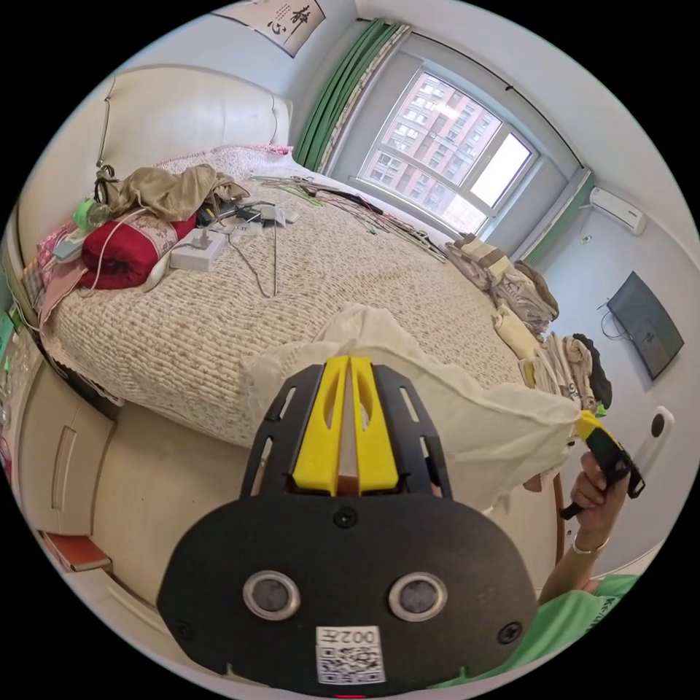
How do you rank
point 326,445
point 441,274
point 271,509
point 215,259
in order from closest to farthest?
point 271,509, point 326,445, point 215,259, point 441,274

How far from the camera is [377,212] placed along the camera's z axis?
3.459 feet

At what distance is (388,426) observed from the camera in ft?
0.260

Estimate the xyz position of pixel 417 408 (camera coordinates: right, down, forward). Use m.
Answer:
(0.028, 0.023, 0.086)

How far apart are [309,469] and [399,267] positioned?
0.750m

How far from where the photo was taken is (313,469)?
0.209 ft

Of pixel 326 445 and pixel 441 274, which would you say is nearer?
pixel 326 445

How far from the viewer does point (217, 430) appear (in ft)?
1.033

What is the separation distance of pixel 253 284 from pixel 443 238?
5.053 feet

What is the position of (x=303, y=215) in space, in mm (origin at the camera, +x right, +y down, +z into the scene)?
(-192, -540, 676)

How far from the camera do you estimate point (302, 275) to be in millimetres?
429

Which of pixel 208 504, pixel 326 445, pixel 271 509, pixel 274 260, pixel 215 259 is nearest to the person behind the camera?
pixel 271 509

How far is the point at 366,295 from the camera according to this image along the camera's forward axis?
49.9 cm

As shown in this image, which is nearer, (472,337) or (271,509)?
(271,509)

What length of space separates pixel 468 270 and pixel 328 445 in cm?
126.7

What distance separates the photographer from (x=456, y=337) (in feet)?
1.886

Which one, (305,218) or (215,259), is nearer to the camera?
(215,259)

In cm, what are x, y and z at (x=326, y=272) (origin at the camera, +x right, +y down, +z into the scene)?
(-6.7, -20.6, 48.4)

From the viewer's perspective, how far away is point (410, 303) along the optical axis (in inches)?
22.44

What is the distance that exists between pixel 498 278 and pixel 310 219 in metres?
1.024

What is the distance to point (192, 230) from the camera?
0.330 m

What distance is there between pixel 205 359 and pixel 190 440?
0.669 meters

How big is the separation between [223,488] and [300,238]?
909mm
